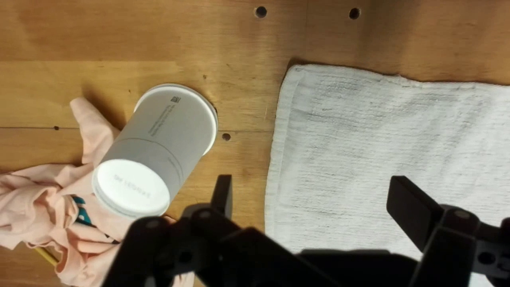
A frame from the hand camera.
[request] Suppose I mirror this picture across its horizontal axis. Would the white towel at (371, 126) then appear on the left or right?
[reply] Right.
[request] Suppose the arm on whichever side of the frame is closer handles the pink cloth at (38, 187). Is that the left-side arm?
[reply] Yes.
